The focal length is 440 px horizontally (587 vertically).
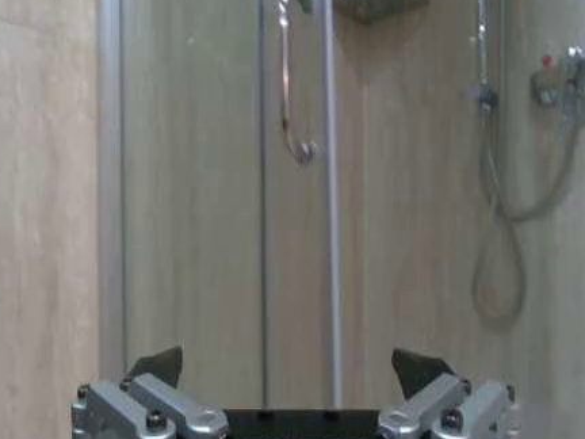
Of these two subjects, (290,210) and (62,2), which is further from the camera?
(62,2)

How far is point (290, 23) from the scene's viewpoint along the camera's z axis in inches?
20.25

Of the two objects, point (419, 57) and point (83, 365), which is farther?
point (419, 57)

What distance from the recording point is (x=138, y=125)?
2.461 feet

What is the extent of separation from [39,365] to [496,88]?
1.137 metres

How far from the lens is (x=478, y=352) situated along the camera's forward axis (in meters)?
1.194

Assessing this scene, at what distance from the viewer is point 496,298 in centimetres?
116.9

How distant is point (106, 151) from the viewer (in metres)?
0.770

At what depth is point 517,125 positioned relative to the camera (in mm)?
1142

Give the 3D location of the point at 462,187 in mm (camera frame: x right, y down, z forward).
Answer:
(459, -68, 1228)

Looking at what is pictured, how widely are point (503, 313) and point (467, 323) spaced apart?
0.296ft

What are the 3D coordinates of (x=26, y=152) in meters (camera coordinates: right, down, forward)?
(-0.432, -0.082, 0.691)

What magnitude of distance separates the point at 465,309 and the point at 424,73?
20.14 inches

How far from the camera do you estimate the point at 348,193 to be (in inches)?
53.71

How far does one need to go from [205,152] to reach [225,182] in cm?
5.8

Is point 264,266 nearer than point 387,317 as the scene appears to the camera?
Yes

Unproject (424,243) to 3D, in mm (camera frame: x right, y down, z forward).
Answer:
(376, 48, 1293)

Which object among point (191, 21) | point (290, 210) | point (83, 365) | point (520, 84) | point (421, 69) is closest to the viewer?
point (290, 210)

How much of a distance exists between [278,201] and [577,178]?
2.798 ft

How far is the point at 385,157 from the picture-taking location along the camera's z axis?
4.525ft

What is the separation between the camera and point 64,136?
0.735m

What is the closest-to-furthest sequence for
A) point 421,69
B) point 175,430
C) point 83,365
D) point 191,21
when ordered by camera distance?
point 175,430 < point 191,21 < point 83,365 < point 421,69

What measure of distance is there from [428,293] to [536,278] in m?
0.273
